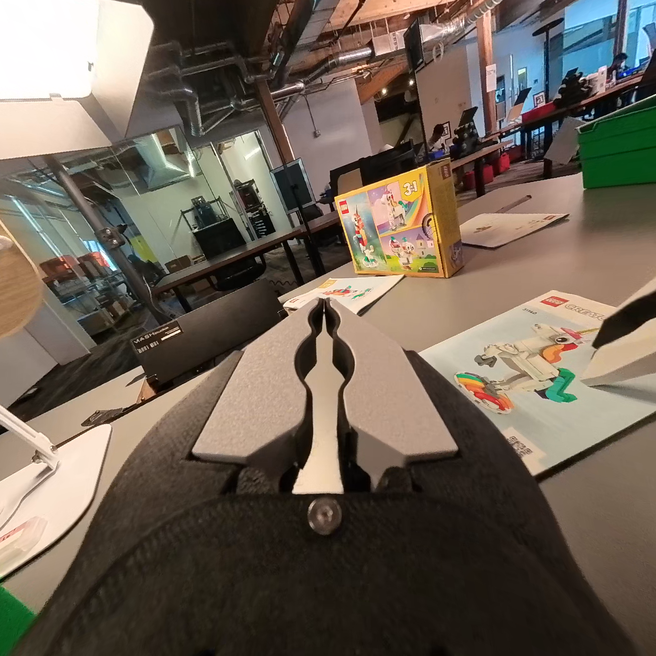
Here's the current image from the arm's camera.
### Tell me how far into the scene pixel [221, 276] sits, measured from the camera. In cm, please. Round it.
Roughly 288 centimetres.

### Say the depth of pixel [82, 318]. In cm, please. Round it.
Roughly 452 centimetres.

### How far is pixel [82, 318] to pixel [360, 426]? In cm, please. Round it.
Roughly 601 centimetres.

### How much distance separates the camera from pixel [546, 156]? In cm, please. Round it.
Roughly 348 centimetres.

